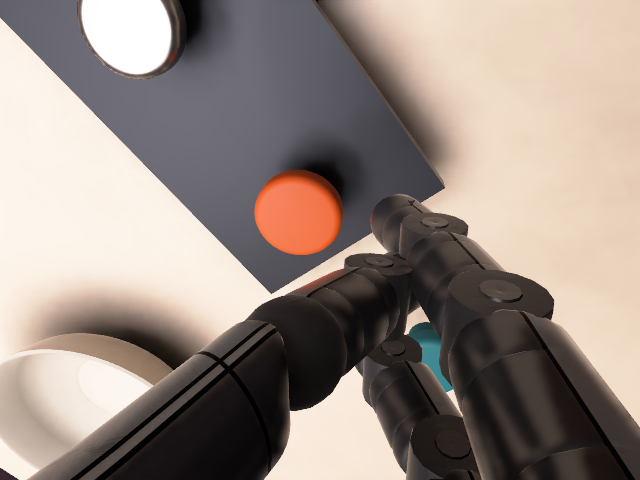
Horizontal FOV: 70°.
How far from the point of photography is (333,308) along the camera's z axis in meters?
0.080

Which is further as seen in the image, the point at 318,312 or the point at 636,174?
the point at 636,174

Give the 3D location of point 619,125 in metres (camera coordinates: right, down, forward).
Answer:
(0.155, -0.059, 0.235)

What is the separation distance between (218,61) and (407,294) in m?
0.167

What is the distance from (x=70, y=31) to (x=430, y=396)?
23.0cm

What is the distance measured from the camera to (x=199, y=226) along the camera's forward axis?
0.298m

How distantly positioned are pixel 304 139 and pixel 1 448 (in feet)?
1.546

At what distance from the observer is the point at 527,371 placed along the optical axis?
2.38 inches

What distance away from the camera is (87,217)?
305 mm

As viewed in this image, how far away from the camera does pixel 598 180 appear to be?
0.251 m

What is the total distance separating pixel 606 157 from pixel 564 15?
0.079m

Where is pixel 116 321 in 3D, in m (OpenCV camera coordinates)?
(-0.157, 0.063, 0.351)

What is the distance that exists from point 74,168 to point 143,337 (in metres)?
0.141

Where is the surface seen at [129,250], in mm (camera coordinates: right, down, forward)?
(-132, 7, 315)

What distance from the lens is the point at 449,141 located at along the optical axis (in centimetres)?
25.0

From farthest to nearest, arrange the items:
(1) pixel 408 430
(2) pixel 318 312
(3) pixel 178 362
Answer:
1. (3) pixel 178 362
2. (1) pixel 408 430
3. (2) pixel 318 312

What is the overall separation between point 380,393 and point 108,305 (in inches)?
11.33

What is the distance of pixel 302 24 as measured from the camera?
20.5cm

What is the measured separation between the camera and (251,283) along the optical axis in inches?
12.45

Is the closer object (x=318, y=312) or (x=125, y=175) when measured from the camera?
(x=318, y=312)

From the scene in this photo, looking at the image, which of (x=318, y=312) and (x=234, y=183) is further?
(x=234, y=183)

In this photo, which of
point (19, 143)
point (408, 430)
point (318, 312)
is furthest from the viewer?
point (19, 143)

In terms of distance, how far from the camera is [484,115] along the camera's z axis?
0.241m
